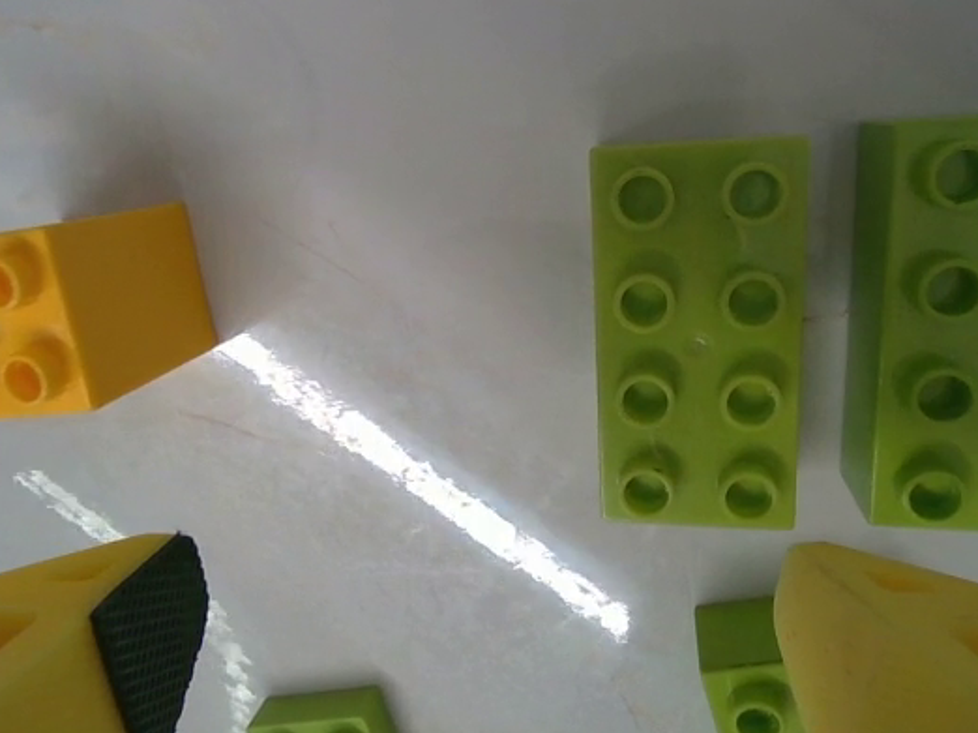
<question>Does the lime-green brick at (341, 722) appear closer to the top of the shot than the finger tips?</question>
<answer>no</answer>
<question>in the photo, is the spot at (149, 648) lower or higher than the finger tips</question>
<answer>lower</answer>
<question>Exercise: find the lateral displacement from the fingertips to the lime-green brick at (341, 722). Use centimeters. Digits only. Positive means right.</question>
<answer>-3.2</answer>
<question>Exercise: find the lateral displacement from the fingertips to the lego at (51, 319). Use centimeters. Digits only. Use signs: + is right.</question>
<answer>-7.2</answer>
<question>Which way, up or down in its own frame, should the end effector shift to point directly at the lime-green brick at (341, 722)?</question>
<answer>down</answer>
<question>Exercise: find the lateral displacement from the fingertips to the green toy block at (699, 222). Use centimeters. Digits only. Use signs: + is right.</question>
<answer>3.2</answer>
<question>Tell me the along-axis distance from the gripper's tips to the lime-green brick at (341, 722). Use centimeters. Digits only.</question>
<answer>3.6</answer>
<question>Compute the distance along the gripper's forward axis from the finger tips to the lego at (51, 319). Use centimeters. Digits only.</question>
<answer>3.6</answer>
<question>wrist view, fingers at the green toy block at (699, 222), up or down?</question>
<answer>up</answer>
